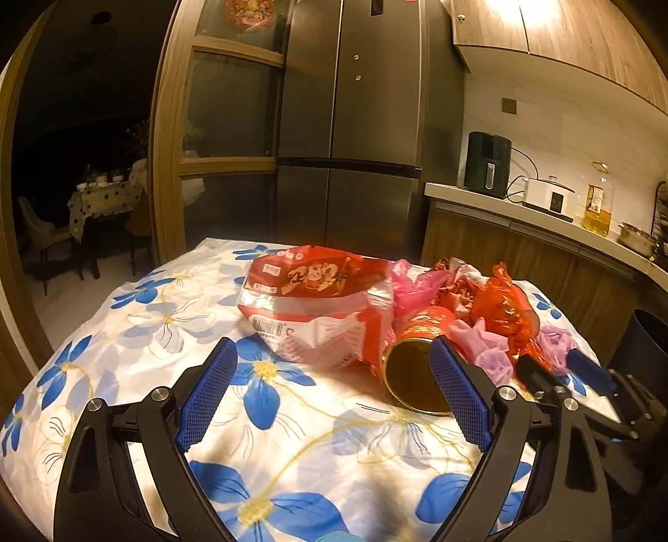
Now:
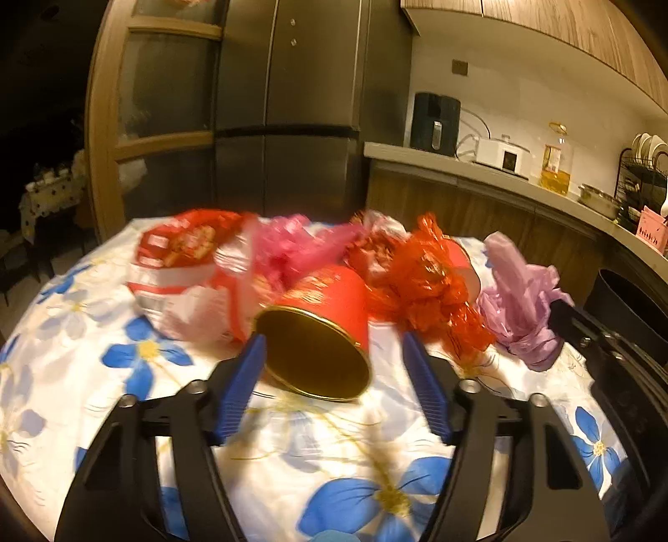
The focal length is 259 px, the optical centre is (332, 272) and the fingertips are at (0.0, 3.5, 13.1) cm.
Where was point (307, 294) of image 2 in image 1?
[430, 330]
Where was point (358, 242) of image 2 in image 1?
[448, 286]
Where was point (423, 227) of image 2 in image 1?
[499, 275]
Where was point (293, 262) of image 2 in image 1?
[401, 301]
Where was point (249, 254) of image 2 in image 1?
[391, 295]
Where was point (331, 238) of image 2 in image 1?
[430, 281]
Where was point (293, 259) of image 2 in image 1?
[401, 298]
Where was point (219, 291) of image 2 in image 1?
[358, 324]
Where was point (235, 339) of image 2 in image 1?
[352, 364]
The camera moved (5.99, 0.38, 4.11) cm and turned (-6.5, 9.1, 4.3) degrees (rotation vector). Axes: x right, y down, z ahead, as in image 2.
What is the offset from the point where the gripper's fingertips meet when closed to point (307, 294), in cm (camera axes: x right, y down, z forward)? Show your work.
Same point in image 1: (430, 330)
Lens distortion: too large to triangulate
Estimated depth ≈ 14.8 cm
Right of the camera = (x - centre x) × depth / focal length = (307 - 332) × 14.8 / 259 = -1.4 cm
Down from the camera = (y - centre y) × depth / focal length = (294 - 272) × 14.8 / 259 = 1.3 cm
Offset = (right, down, depth) - fingertips = (-1.4, 1.3, 14.8) - (0.0, 3.5, 13.1) = (-1.4, -2.2, 1.7) cm
Is that point where the fingertips would close? no
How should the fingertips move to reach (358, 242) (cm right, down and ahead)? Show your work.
Same point in image 1: (448, 286)
Lens distortion: too large to triangulate
Estimated depth ≈ 24.1 cm
Right of the camera = (x - centre x) × depth / focal length = (358 - 332) × 24.1 / 259 = 2.4 cm
Down from the camera = (y - centre y) × depth / focal length = (242 - 272) × 24.1 / 259 = -2.8 cm
Offset = (right, down, depth) - fingertips = (2.4, -2.8, 24.1) - (0.0, 3.5, 13.1) = (2.4, -6.3, 11.0) cm
Is that point where the fingertips would close? no
